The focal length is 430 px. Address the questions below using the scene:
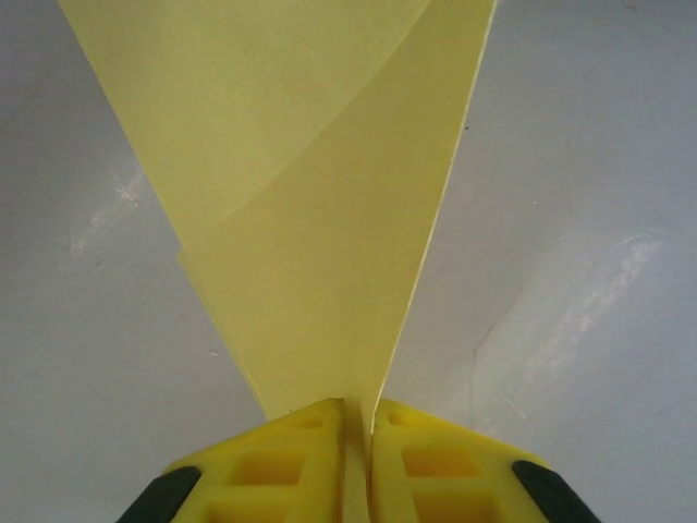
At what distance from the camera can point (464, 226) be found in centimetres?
10.6

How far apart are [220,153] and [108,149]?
0.030m

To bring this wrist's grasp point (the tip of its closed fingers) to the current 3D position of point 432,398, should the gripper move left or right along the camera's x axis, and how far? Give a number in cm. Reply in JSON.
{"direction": "right", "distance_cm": 1.9}

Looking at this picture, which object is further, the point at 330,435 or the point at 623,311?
the point at 623,311

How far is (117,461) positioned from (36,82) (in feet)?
0.325

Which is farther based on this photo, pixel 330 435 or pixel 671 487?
pixel 671 487

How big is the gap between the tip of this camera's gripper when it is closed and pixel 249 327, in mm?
34

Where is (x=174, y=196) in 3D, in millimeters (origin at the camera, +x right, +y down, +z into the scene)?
(-44, -16, 107)

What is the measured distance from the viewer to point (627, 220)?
4.16 inches

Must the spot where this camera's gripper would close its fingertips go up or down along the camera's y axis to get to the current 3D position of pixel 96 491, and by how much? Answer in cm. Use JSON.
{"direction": "down", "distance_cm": 2.3}

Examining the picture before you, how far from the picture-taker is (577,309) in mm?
105

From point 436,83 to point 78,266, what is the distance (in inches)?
3.97

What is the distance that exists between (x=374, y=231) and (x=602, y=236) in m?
0.057

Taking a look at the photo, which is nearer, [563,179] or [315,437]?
[315,437]

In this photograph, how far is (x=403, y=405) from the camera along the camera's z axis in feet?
0.276

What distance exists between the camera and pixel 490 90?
107 mm

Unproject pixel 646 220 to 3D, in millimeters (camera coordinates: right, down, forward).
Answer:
(74, -10, 106)

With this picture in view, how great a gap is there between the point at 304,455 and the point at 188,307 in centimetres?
5.4

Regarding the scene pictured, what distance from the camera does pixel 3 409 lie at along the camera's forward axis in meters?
0.107

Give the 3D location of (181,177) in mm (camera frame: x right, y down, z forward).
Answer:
(-42, -21, 106)

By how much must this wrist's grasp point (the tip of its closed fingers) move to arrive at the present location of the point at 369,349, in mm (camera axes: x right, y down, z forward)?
(3, -13, 11)

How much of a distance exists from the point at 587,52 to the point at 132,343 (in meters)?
0.136

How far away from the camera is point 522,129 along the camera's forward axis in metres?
0.107

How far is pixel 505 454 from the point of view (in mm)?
67

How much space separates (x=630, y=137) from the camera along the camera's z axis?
0.106m
